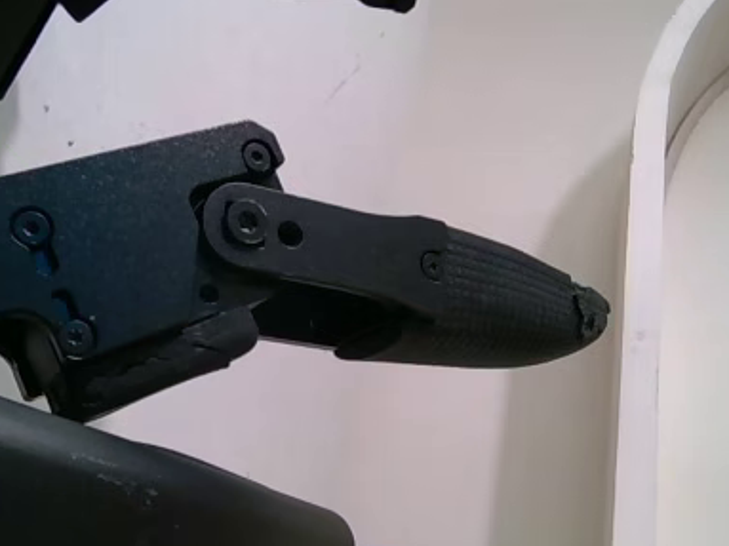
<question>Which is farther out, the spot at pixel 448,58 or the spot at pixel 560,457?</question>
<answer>I think the spot at pixel 448,58.</answer>
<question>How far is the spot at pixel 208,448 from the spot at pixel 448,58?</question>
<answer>That's roughly 59.7 cm.</answer>
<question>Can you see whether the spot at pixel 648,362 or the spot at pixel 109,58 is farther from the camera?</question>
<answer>That's the spot at pixel 648,362.</answer>
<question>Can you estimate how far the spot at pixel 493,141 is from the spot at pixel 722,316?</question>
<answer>Straight line: 30.0 cm.</answer>
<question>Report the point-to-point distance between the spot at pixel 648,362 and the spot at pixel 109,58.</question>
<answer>Roughly 36.0 cm in a straight line.</answer>
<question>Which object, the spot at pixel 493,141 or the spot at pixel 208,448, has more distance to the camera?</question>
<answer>The farther one is the spot at pixel 493,141.</answer>
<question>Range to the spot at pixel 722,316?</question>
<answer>The spot at pixel 722,316 sits about 62.6 cm away.</answer>
